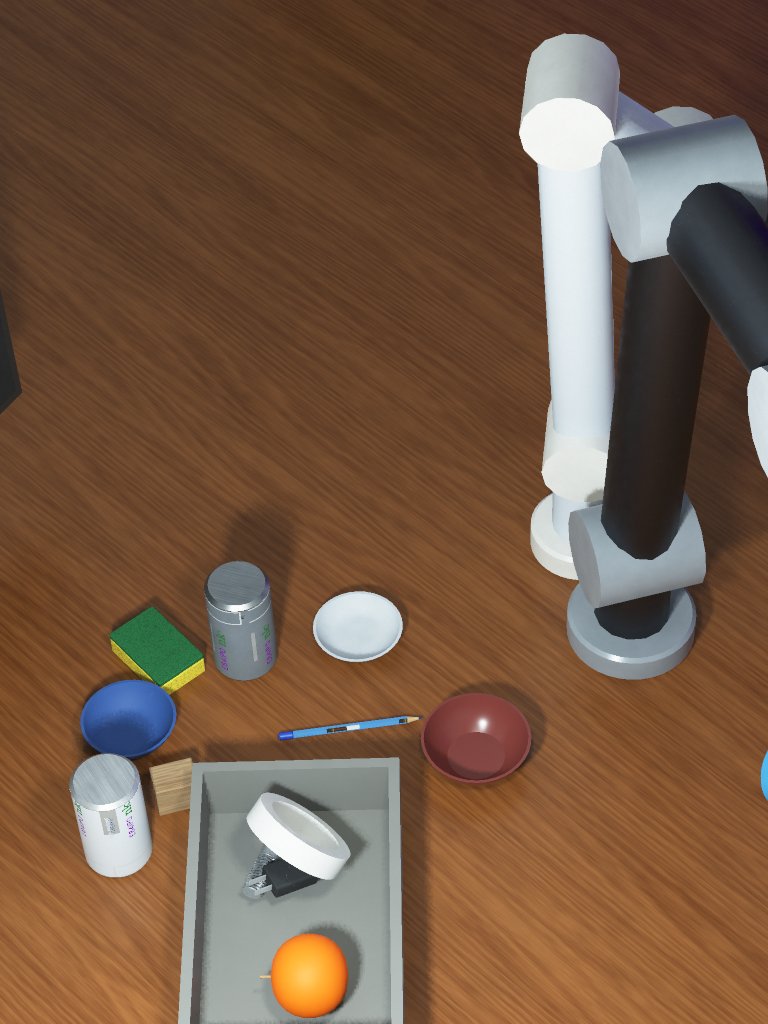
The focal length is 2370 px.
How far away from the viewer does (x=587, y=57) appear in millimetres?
2089

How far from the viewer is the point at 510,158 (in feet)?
9.780

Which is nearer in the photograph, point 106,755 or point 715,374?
point 106,755

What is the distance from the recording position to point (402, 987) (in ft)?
6.961

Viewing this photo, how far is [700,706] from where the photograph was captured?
2409mm

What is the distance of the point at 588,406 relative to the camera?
7.722 feet

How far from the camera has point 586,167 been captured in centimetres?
210.5

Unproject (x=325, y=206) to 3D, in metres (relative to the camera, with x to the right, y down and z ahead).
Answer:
(-0.072, -0.378, 2.933)

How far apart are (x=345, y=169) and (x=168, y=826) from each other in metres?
0.994

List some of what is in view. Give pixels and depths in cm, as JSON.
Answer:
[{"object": "sponge", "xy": [157, 651], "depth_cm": 244.3}]

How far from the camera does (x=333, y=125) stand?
3.035m

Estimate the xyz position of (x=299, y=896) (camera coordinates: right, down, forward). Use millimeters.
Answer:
(-81, 369, 2272)

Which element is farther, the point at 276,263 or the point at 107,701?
the point at 276,263

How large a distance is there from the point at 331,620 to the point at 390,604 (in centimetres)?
6.4

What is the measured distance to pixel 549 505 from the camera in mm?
2548

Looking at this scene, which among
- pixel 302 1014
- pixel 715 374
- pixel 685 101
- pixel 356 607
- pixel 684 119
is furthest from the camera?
pixel 685 101

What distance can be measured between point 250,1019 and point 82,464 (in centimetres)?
73.6

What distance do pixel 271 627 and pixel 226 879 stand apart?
27.1 cm
